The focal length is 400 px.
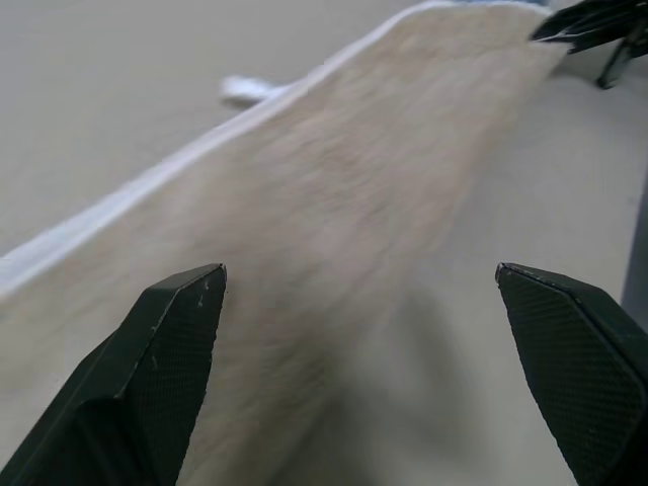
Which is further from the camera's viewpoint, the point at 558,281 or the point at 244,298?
the point at 244,298

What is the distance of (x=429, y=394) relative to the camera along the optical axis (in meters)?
0.124

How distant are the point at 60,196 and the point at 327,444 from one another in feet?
0.435

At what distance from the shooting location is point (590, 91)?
284mm

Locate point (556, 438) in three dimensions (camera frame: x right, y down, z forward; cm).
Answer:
(4.6, 3.8, 7.7)

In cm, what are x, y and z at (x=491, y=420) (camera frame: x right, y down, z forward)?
(5.2, 5.5, 12.2)

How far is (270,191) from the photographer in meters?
0.128

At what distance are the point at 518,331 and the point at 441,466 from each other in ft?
0.158

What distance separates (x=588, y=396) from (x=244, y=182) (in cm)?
10.4

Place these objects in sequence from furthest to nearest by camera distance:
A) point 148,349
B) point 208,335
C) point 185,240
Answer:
point 185,240 > point 208,335 > point 148,349

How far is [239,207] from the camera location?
12.3cm

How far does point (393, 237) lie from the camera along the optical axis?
138 mm

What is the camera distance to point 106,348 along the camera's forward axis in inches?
2.50

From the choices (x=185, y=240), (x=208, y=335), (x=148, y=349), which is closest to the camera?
(x=148, y=349)

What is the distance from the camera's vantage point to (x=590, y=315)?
0.068m

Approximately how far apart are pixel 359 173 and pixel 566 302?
0.084m

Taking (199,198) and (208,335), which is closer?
(208,335)

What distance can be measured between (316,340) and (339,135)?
0.254 feet

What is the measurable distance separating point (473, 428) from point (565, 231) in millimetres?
112

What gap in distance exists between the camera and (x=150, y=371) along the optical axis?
0.207ft

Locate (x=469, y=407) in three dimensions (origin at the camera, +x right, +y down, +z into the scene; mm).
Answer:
(45, 51, 124)

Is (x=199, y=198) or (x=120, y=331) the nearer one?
(x=120, y=331)

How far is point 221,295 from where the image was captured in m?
0.095
